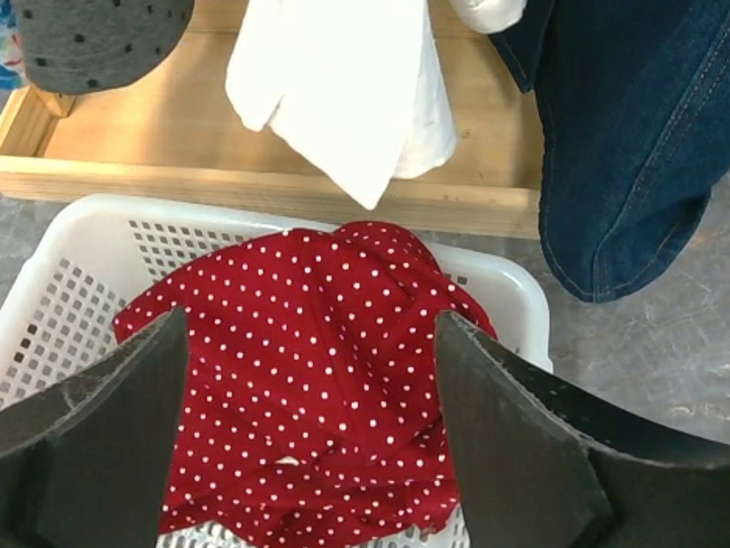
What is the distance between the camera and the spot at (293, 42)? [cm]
Approximately 26.9 cm.
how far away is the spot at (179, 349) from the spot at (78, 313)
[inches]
approx 13.7 in
